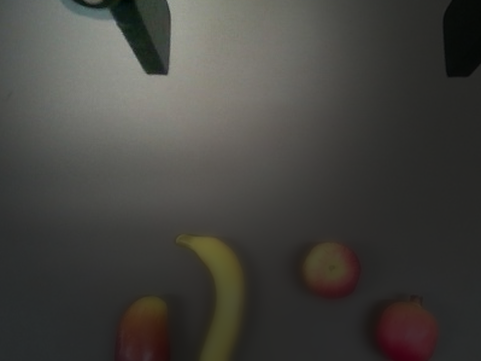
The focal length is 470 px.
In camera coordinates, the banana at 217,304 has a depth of 59.7 centimetres.
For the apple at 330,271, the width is 7.2 centimetres.
